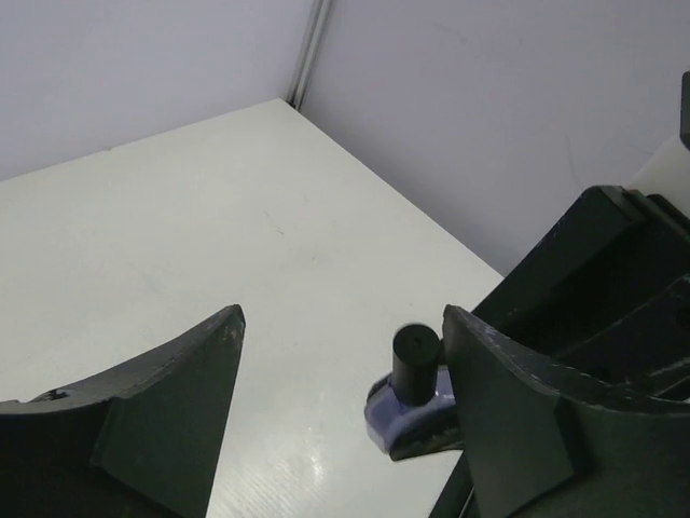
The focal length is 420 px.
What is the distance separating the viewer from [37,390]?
438mm

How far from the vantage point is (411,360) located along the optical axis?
0.427ft

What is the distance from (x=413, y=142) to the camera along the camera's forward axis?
84.9 centimetres

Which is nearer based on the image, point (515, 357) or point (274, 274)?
point (515, 357)

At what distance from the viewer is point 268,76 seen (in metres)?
0.854

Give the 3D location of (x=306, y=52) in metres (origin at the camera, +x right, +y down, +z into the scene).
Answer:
(-0.084, -0.443, 0.875)

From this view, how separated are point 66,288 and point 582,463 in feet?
1.931

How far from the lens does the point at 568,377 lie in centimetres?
8.6

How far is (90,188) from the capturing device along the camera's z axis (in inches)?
24.06

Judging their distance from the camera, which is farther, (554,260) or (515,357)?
(554,260)

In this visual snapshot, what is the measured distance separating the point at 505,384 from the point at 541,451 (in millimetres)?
19

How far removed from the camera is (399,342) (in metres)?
0.133

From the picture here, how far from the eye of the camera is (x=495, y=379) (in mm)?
98

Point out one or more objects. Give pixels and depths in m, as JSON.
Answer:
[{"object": "black cap", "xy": [415, 362], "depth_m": 0.130}]

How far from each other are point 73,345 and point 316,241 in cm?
36.9

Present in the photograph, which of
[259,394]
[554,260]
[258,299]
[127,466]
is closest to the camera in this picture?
[127,466]

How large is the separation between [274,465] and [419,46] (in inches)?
27.89

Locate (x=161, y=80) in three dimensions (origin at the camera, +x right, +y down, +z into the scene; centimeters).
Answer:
(-29.2, -29.1, 65.9)
